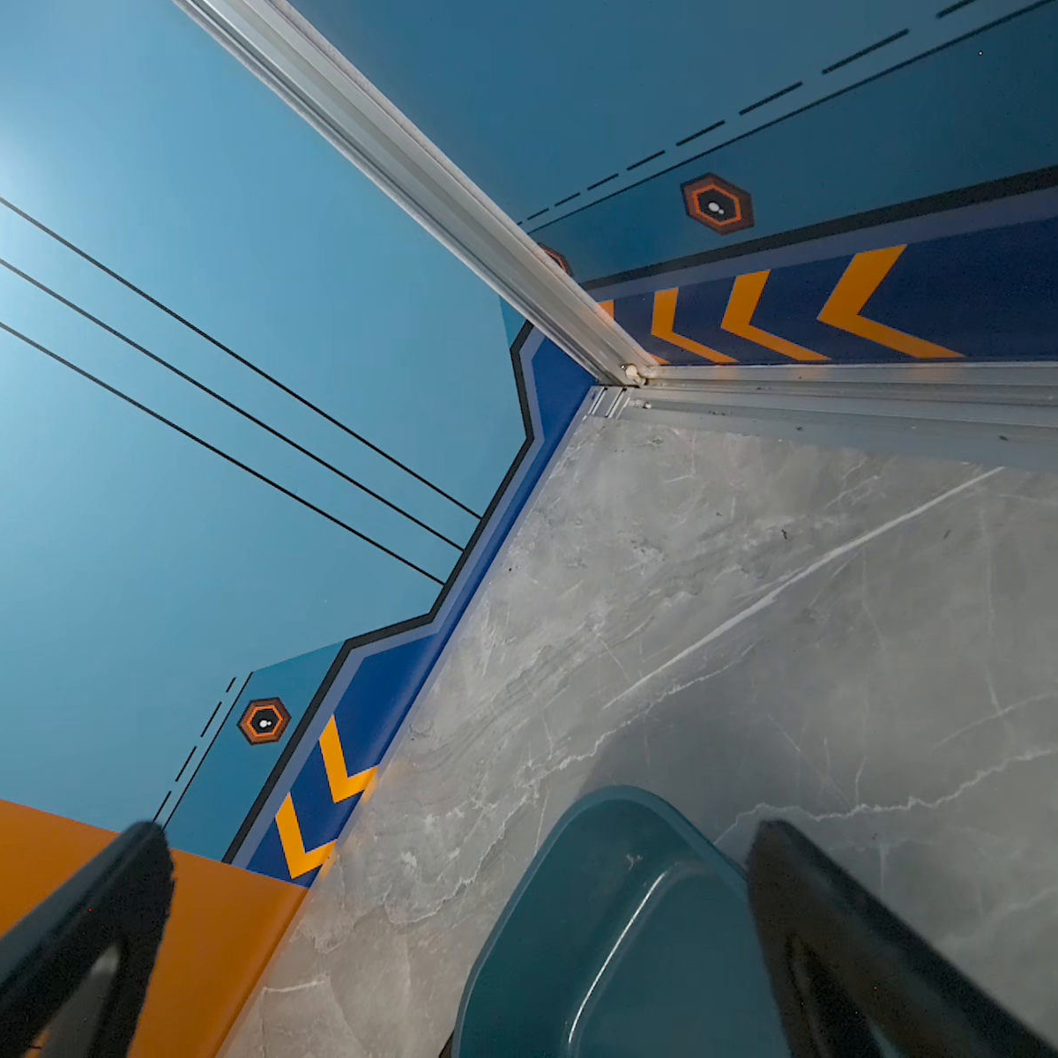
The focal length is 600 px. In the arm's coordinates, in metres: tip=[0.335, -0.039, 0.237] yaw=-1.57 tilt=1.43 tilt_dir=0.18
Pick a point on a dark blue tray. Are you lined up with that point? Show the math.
Dark blue tray: at (619, 915)
Spot straight below the gripper: (1018, 1049)
Gap right in the image ≈ -0.131 m
Gap up in the image ≈ 0.065 m
Image right, in the arm's axes = (cos(yaw), sin(yaw)) = (cos(-1.57), sin(-1.57)) = (0.001, -1.000)
Image up, in the arm's axes = (-sin(yaw), cos(yaw)) = (1.000, 0.001)
Move = gap right * image right + gap up * image up = -0.131 * (0.001, -1.000) + 0.065 * (1.000, 0.001) = (0.065, 0.131) m
Target = tip + move = (0.335, -0.039) + (0.065, 0.131) = (0.400, 0.092) m
Distance to move = sqrt(0.065^2 + 0.131^2) = 0.146 m
Lined up (within 0.02 m)? 0.146 >= 0.02, so no
